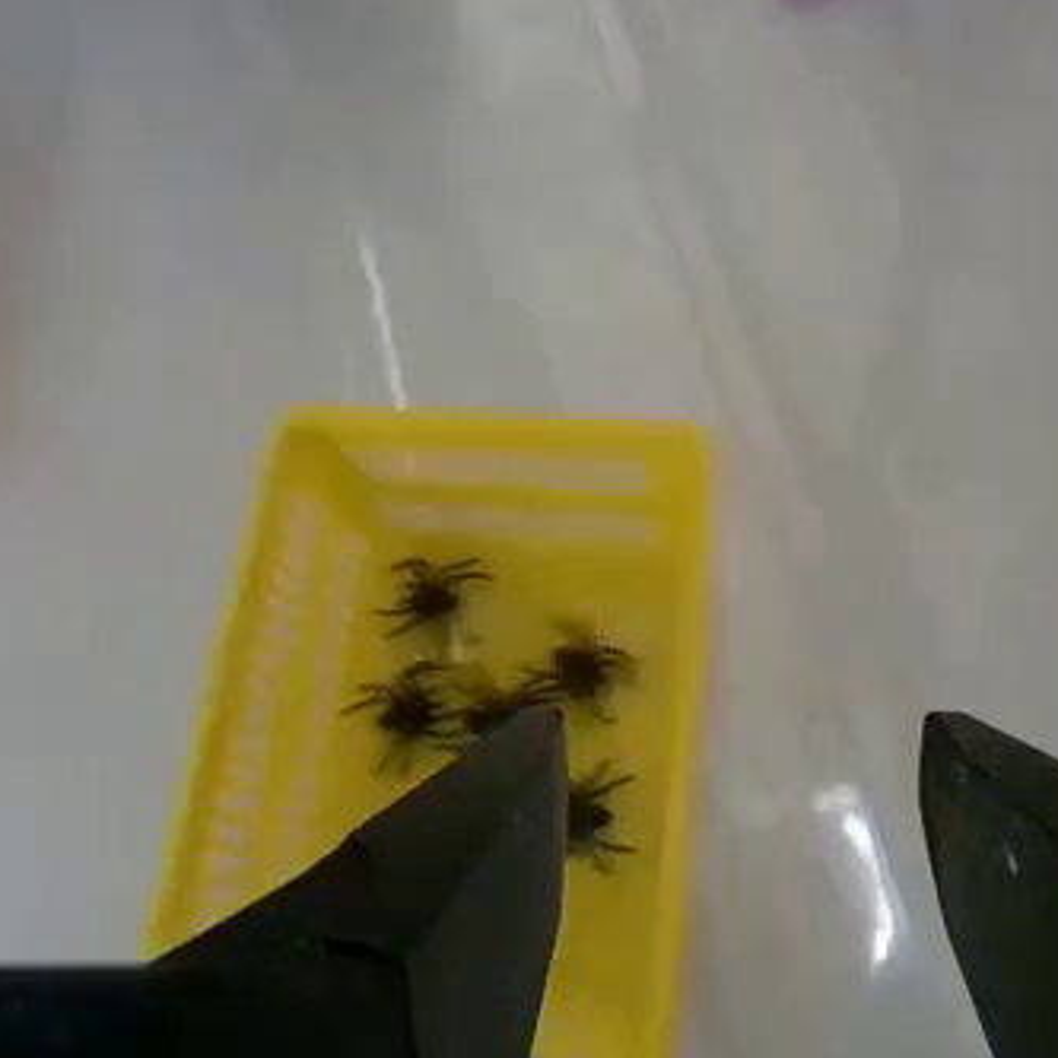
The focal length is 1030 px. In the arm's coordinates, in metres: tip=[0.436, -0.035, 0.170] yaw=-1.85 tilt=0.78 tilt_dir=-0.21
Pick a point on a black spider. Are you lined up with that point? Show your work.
Black spider: at (592, 818)
Going straight down, the gripper lands at: (743, 923)
Gap right in the image ≈ -0.039 m
Gap up in the image ≈ 0.026 m
Image right, in the arm's axes = (cos(yaw), sin(yaw)) = (cos(-1.85), sin(-1.85)) = (-0.276, -0.961)
Image up, in the arm's axes = (-sin(yaw), cos(yaw)) = (0.961, -0.276)
Move = gap right · image right + gap up · image up = -0.039 · (-0.276, -0.961) + 0.026 · (0.961, -0.276) = (0.036, 0.030) m
Target = tip + move = (0.436, -0.035) + (0.036, 0.030) = (0.472, -0.005) m
Distance to move = √(0.036² + 0.030²) = 0.047 m
Lined up (within 0.02 m)? 0.047 ≥ 0.02, so no
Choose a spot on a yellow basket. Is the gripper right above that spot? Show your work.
Yellow basket: at (563, 500)
Going straight down, the gripper lands at: (743, 923)
Gap right in the image ≈ -0.045 m
Gap up in the image ≈ 0.107 m
Image right, in the arm's axes = (cos(yaw), sin(yaw)) = (cos(-1.85), sin(-1.85)) = (-0.276, -0.961)
Image up, in the arm's axes = (-sin(yaw), cos(yaw)) = (0.961, -0.276)
Move = gap right · image right + gap up · image up = -0.045 · (-0.276, -0.961) + 0.107 · (0.961, -0.276) = (0.115, 0.014) m
Target = tip + move = (0.436, -0.035) + (0.115, 0.014) = (0.551, -0.021) m
Distance to move = √(0.115² + 0.014²) = 0.116 m
Lined up (within 0.02 m)? 0.116 ≥ 0.02, so no
